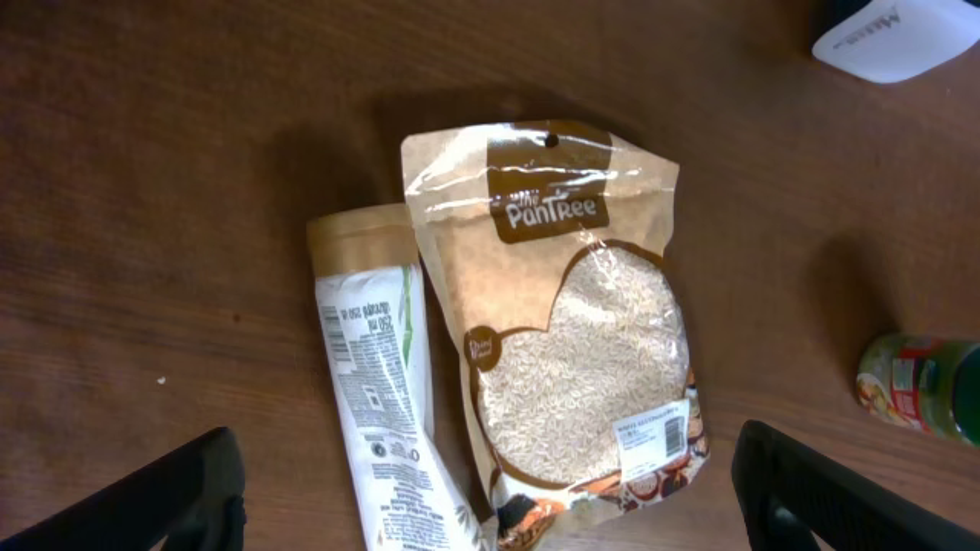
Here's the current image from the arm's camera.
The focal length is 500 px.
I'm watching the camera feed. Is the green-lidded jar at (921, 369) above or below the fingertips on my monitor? Above.
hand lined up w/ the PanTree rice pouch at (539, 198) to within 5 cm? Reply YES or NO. YES.
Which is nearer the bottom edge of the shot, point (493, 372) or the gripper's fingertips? The gripper's fingertips.
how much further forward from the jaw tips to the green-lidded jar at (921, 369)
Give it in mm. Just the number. 194
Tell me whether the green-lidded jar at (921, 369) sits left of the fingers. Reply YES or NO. NO.
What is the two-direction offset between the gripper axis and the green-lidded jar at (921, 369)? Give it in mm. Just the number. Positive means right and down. [283, 125]
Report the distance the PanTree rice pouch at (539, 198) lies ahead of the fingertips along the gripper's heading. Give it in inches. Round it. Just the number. 8
